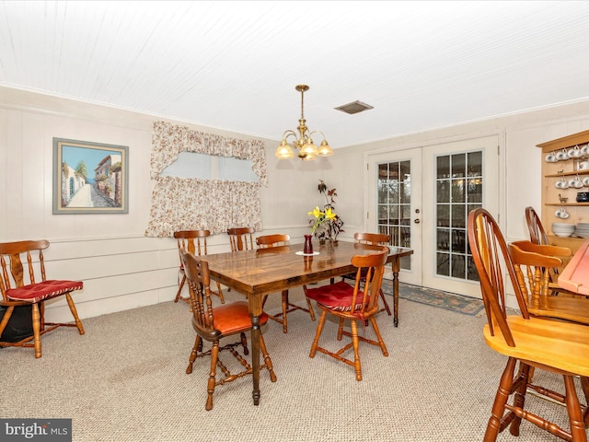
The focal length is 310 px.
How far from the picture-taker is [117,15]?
1853 millimetres

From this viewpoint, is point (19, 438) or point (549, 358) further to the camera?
point (19, 438)

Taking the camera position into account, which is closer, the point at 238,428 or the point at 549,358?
the point at 549,358

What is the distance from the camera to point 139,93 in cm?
310

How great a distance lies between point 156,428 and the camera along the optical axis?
5.64 ft

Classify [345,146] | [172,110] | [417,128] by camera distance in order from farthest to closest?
[345,146]
[417,128]
[172,110]

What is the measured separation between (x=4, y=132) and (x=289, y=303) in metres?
3.36

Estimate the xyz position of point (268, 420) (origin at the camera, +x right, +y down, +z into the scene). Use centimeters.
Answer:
(-15, 116, 178)

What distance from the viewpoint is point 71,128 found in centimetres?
328

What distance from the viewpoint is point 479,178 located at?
402 centimetres

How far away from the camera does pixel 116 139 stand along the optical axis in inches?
140

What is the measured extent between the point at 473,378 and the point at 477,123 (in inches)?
125

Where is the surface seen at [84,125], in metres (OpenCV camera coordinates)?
(-2.31, -1.05, 3.36)

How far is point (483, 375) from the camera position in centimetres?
222

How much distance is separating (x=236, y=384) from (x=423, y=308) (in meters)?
2.49

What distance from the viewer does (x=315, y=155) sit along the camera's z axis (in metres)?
2.74

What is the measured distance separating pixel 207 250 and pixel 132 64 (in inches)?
97.0

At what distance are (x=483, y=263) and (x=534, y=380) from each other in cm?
161

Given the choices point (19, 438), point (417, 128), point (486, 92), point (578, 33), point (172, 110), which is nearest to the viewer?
point (19, 438)

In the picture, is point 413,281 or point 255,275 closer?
point 255,275

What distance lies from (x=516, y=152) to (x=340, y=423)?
3.64 m

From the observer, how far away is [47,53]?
7.61 ft

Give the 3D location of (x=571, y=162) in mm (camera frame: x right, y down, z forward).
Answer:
(2932, -620, 3244)
